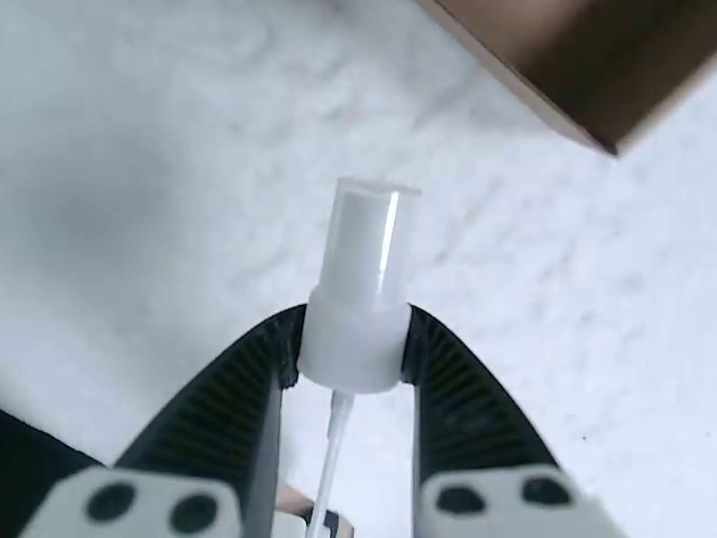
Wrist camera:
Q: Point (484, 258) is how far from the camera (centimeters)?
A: Maybe 22.1 centimeters.
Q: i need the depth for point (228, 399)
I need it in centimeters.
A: It's 10.0 centimeters away.
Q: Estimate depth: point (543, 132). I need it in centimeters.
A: Looks like 20.1 centimeters.
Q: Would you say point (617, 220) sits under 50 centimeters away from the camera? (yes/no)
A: yes
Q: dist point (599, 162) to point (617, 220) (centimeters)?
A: It comes to 2.7 centimeters.
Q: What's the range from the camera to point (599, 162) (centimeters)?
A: Point (599, 162) sits about 20.6 centimeters away.
